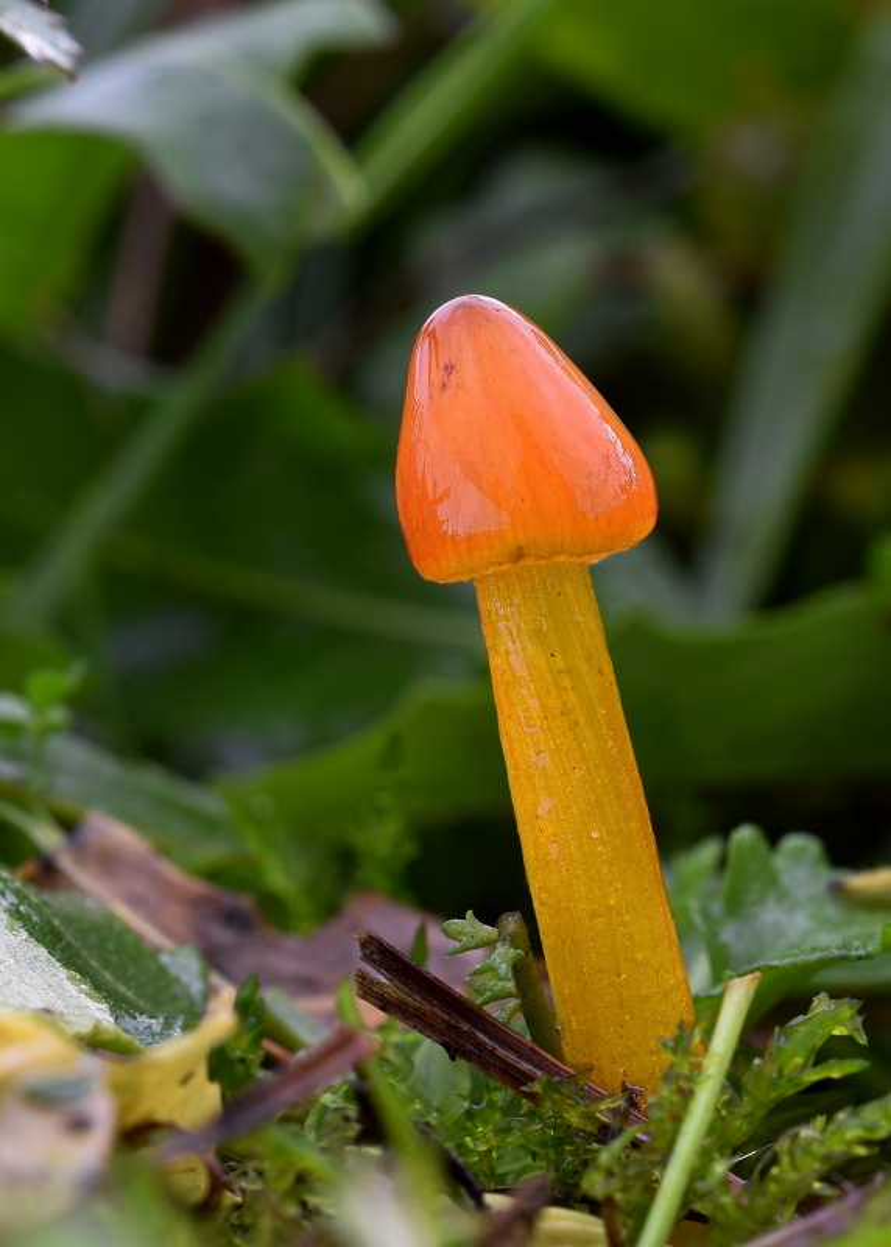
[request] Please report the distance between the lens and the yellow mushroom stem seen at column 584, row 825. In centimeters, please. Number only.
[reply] 15.3
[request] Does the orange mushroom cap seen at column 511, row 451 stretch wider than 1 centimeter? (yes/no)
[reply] Yes.
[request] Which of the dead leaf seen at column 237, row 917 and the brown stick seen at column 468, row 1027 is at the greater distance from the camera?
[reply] dead leaf
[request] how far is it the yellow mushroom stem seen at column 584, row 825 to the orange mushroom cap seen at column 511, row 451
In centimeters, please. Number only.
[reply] 2.9
